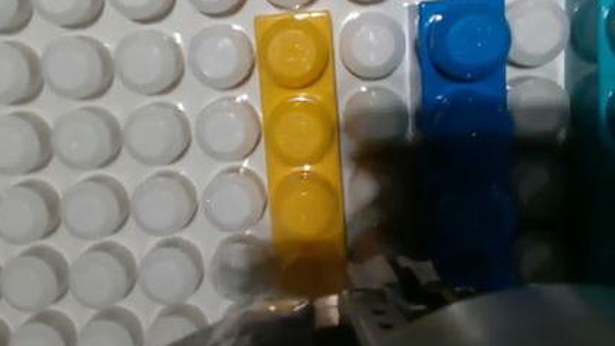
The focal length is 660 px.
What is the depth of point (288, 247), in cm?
28.2
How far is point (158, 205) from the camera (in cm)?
28.9
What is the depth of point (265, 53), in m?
0.264
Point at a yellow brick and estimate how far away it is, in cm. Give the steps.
Position in the image: (295, 35)
Edges: (267, 157), (340, 152)
Size in the image = √((340 - 267)² + (157 - 152)²) = 73 px
Actual size ≈ 3.1 cm
Depth = focal length × actual size / size in the image = 660 × 3.1 / 73 = 28.0 cm
